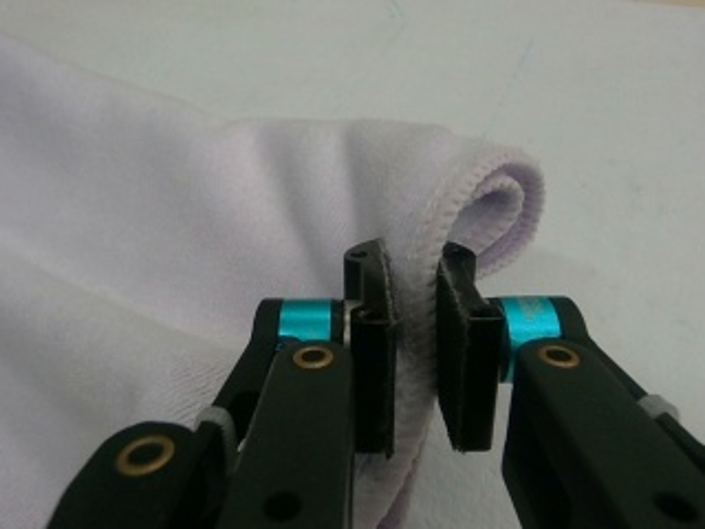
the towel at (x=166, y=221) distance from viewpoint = 17 cm.
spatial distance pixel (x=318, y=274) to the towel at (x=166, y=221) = 6 cm.
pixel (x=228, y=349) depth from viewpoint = 15 cm.
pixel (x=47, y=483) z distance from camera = 14 cm.
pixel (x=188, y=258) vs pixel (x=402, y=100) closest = Pixel (x=188, y=258).
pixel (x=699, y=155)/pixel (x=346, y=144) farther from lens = Pixel (x=699, y=155).
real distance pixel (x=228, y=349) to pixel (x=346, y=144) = 7 cm.
